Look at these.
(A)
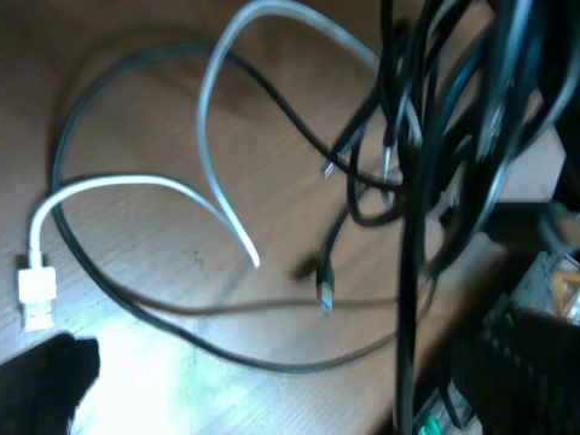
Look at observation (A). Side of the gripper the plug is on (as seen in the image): left
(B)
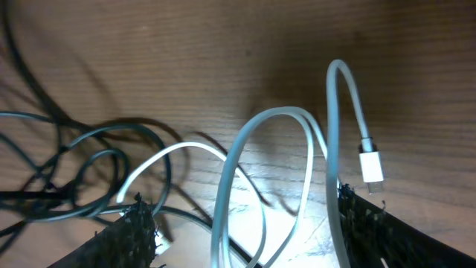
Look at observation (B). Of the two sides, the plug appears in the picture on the right.
